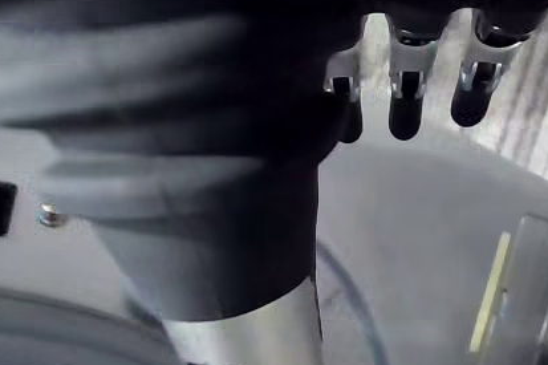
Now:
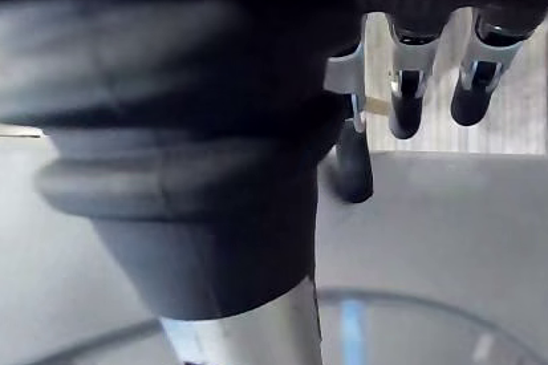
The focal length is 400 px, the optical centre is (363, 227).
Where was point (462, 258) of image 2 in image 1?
hidden
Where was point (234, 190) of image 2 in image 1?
on the gripper
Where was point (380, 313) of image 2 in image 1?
hidden
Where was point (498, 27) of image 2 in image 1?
on the gripper
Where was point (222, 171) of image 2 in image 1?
on the gripper
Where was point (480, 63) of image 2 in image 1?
on the gripper
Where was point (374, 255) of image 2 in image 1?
hidden
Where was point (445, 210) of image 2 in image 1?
hidden
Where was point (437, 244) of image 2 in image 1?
hidden
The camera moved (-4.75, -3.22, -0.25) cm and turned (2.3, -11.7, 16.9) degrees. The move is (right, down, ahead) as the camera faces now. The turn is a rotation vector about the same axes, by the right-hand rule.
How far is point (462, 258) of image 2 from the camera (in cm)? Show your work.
Match in image 1: hidden, so can't triangulate
Estimated depth ~ 19.4 cm
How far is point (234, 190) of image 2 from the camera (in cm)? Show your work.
Match in image 1: it moves with the camera, so can't triangulate
Estimated depth ~ 5.1 cm
